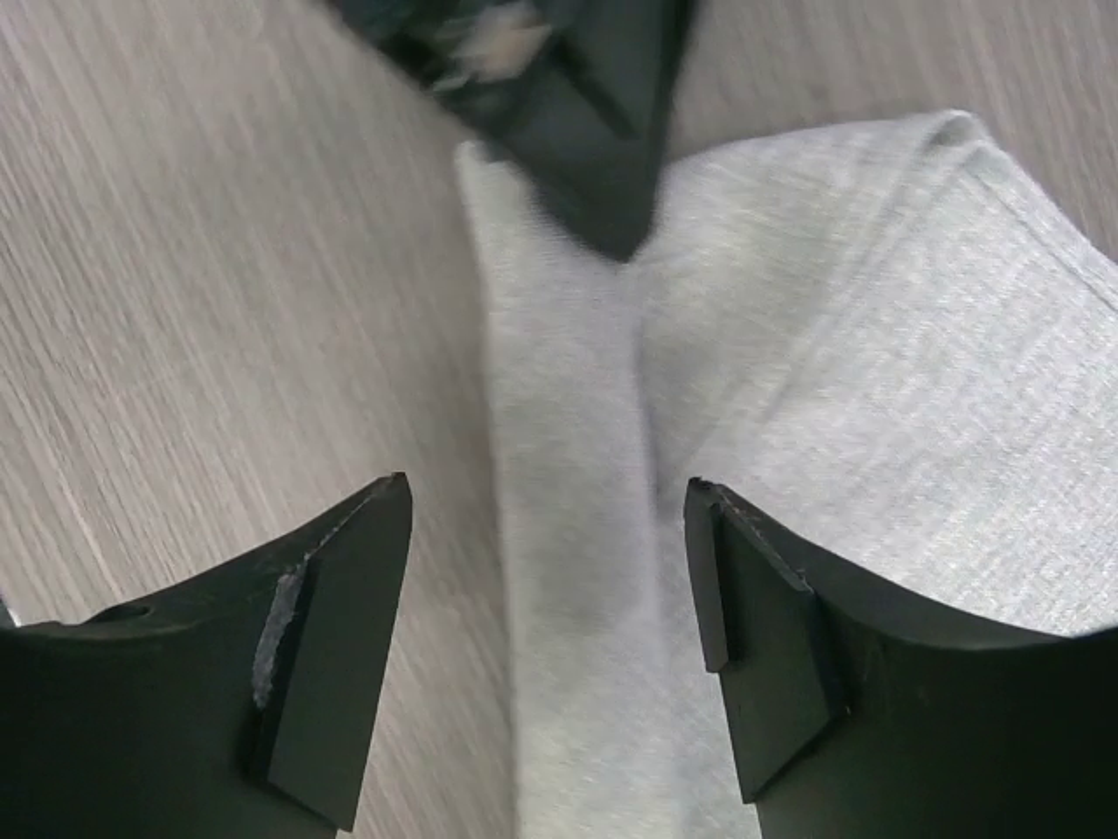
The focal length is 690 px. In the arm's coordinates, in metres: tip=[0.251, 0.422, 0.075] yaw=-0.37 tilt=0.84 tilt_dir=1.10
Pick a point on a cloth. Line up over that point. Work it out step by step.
Cloth: at (860, 331)
Spot straight below the gripper: (532, 473)
Gap right in the image ≈ 0.101 m
Gap up in the image ≈ 0.044 m
Image right, in the arm's axes = (cos(yaw), sin(yaw)) = (cos(-0.37), sin(-0.37)) = (0.932, -0.362)
Image up, in the arm's axes = (-sin(yaw), cos(yaw)) = (0.362, 0.932)
Move = gap right × image right + gap up × image up = 0.101 × (0.932, -0.362) + 0.044 × (0.362, 0.932) = (0.110, 0.004) m
Target = tip + move = (0.251, 0.422) + (0.110, 0.004) = (0.361, 0.426) m
Distance to move = √(0.110² + 0.004²) = 0.110 m
Lined up to begin with (within 0.02 m)? 0.110 ≥ 0.02, so no
